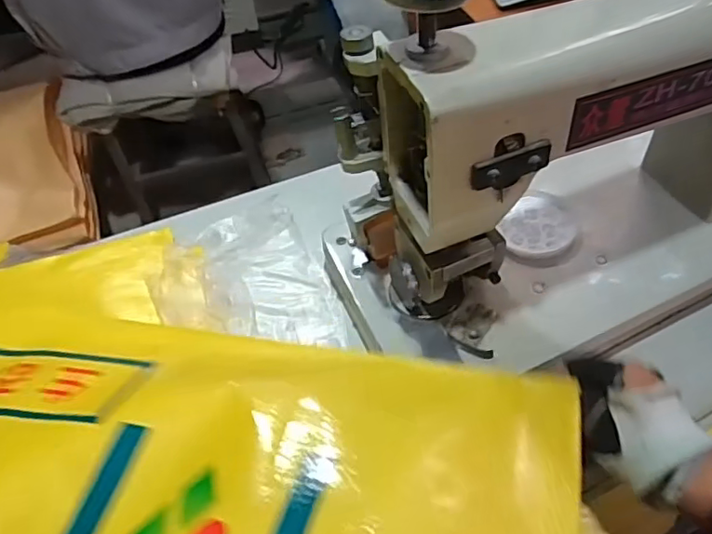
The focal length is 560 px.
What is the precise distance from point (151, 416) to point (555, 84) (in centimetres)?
34.1

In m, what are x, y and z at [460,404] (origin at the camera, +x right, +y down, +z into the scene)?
(0.072, 0.093, 0.382)

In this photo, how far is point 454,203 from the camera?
38.3cm

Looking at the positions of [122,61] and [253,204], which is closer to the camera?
[253,204]

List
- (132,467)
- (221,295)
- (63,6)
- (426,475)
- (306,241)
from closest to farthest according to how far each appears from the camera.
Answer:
1. (426,475)
2. (132,467)
3. (221,295)
4. (306,241)
5. (63,6)

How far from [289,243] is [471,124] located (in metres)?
0.360

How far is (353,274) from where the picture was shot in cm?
55.6

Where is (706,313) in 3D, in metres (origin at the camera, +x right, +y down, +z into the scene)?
(0.349, 0.048, 0.512)

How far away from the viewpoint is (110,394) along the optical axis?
0.424 meters

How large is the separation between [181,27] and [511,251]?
1072mm

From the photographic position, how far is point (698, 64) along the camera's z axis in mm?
374

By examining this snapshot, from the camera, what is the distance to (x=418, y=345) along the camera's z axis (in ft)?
1.606

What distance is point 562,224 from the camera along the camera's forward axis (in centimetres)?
56.2

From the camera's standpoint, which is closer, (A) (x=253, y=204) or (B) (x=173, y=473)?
(B) (x=173, y=473)

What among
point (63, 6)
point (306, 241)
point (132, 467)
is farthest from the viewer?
point (63, 6)

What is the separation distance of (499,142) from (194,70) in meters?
1.141

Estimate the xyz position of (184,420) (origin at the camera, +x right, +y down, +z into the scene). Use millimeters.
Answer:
(-106, 99, 397)

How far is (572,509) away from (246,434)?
0.207 metres

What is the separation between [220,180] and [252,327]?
1010mm

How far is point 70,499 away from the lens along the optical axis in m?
0.375

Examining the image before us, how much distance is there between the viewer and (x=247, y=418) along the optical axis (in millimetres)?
389

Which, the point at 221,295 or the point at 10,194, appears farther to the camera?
the point at 10,194

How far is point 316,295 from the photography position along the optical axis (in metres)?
0.603
